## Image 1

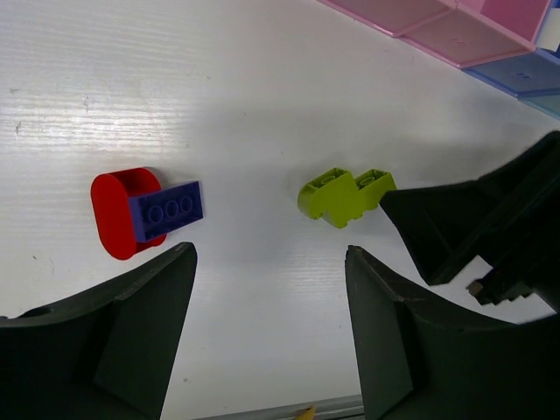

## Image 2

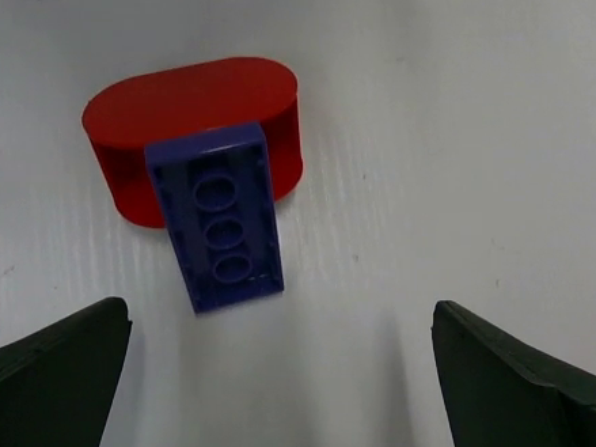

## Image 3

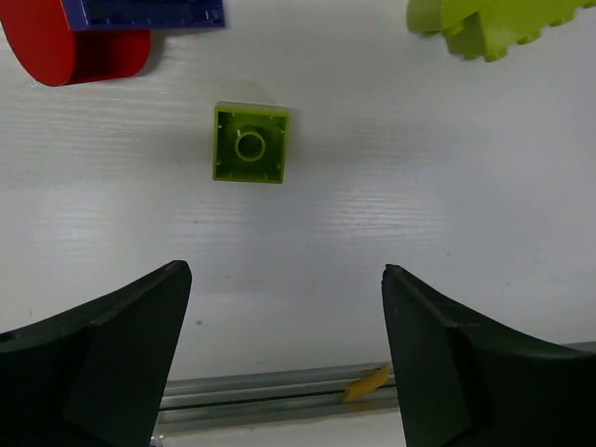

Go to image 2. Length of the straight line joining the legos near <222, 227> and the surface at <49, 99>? 8.3 cm
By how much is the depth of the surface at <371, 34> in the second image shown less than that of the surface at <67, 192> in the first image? 5.7 cm
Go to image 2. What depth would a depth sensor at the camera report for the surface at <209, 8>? 19.9 cm
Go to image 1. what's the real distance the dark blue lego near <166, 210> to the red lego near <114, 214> 3.5 cm
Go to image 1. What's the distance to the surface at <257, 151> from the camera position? 29.0 cm
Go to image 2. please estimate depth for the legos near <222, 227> 15.9 cm
